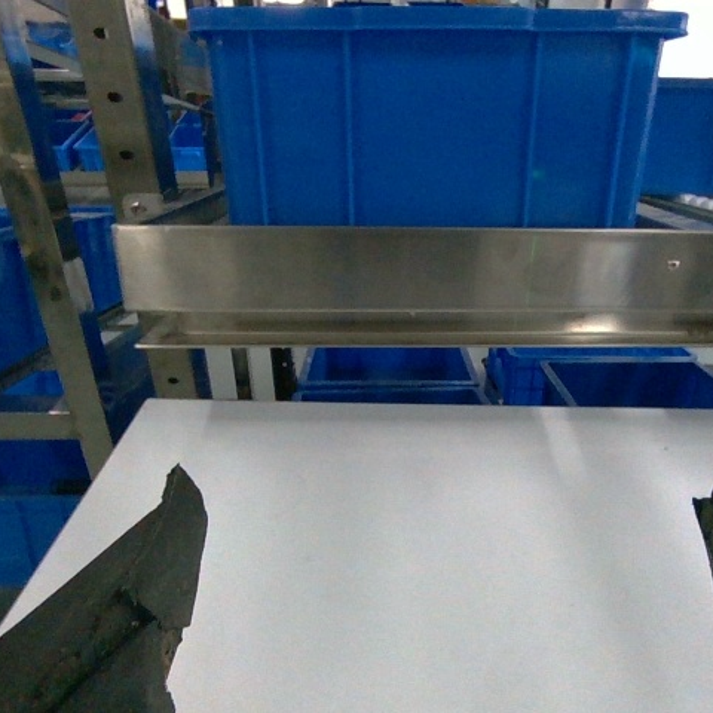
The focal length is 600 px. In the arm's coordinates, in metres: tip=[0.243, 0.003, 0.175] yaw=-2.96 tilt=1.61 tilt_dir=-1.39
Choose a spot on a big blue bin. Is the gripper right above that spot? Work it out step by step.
Big blue bin: at (435, 121)
Where the gripper would land: below the image
Error right in the image ≈ 0.016 m
Error up in the image ≈ 0.409 m
Image right, in the arm's axes = (cos(yaw), sin(yaw)) = (cos(-2.96), sin(-2.96)) = (-0.984, -0.181)
Image up, in the arm's axes = (-sin(yaw), cos(yaw)) = (0.181, -0.984)
Move = error right · image right + error up · image up = 0.016 · (-0.984, -0.181) + 0.409 · (0.181, -0.984) = (0.058, -0.405) m
New position = tip + move = (0.243, 0.003) + (0.058, -0.405) = (0.301, -0.402) m
Length of the move = √(0.058² + (-0.405)²) = 0.409 m
Lined up (within 0.02 m)? 0.409 ≥ 0.02, so no
